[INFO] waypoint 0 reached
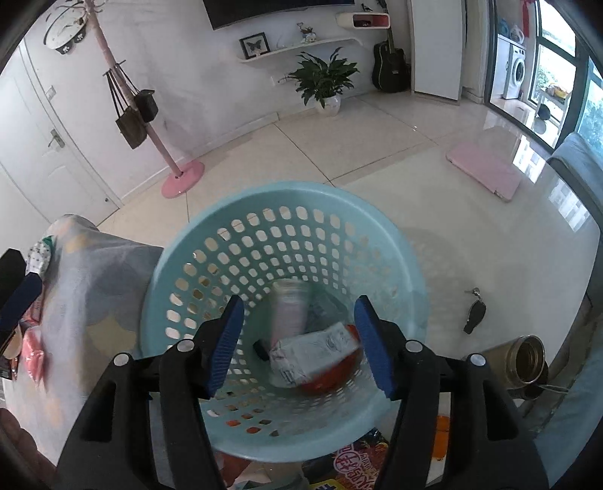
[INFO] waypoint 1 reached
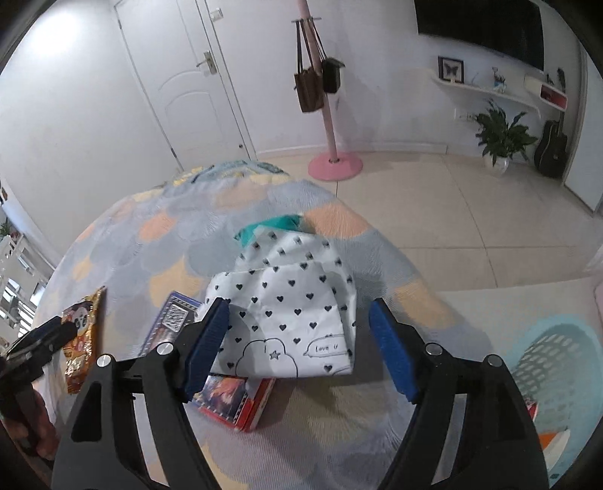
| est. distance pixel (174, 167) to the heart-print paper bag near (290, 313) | 7.8 feet. |
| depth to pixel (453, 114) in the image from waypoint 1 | 3.8 feet. |
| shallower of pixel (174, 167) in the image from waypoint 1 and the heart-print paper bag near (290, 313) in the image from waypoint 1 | The heart-print paper bag near (290, 313) in the image from waypoint 1. |
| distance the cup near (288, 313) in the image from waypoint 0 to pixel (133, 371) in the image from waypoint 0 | 0.9 feet. |
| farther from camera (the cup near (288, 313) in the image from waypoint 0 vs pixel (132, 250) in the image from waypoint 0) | The cup near (288, 313) in the image from waypoint 0. |
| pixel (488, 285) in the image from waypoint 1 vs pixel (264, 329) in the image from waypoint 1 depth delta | 2.2 feet. |
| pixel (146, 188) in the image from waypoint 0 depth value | 5.1 feet. |
